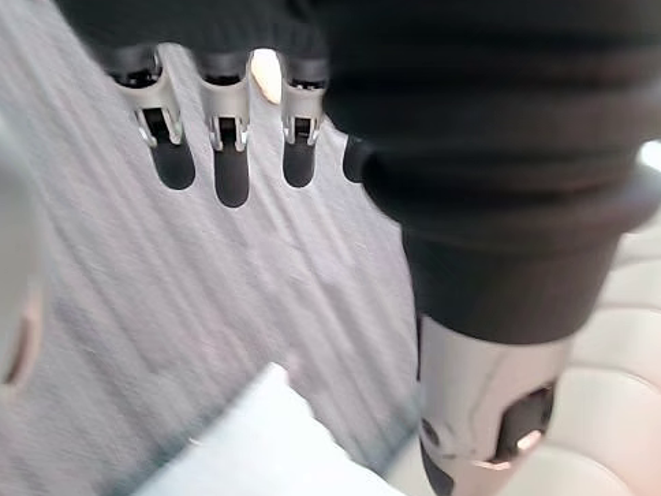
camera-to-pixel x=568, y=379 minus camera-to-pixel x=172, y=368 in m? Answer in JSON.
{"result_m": 0.17}
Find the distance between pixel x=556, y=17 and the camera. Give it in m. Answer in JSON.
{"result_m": 0.05}
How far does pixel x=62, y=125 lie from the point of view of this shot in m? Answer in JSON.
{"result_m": 0.54}
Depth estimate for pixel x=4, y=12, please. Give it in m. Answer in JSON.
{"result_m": 0.52}
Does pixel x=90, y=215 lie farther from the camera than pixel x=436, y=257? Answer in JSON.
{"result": true}
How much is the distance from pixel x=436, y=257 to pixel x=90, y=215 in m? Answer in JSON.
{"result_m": 0.59}
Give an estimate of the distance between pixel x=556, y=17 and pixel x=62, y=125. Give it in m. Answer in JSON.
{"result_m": 0.64}
